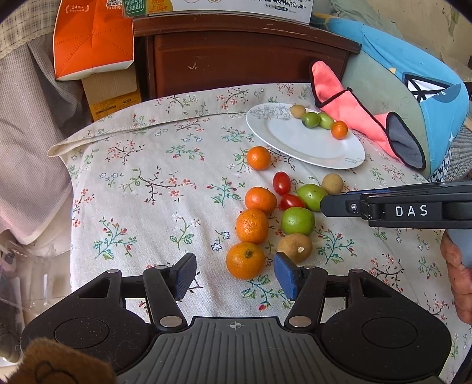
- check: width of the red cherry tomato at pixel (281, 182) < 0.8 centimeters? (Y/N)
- N.
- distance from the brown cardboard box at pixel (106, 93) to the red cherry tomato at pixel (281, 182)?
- 42.1 centimeters.
